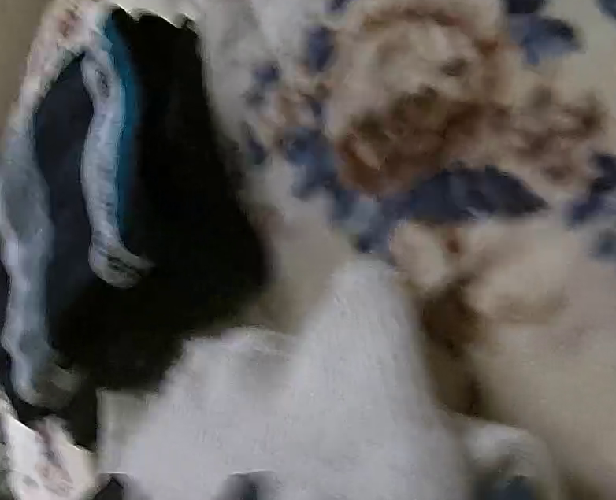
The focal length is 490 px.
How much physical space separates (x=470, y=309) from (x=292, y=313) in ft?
0.224

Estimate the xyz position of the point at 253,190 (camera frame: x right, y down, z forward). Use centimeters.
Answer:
(-2.2, -2.4, 18.9)

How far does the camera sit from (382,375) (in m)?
0.112

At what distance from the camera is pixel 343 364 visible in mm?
121

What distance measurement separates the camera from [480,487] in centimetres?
8.8

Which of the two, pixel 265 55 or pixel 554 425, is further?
pixel 265 55

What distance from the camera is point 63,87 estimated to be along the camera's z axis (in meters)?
0.264

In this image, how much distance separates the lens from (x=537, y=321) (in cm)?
10.2

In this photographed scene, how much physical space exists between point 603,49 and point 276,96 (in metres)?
0.121

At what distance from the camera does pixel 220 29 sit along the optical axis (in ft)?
0.736

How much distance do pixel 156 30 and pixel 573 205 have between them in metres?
0.226

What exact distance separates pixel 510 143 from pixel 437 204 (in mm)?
26

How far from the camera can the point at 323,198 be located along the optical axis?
16.0cm

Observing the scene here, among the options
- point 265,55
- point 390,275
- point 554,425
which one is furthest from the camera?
point 265,55

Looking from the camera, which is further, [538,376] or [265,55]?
[265,55]

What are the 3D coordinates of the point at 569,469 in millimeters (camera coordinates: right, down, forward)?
(59, 49, 90)

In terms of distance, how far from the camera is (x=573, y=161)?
0.098m
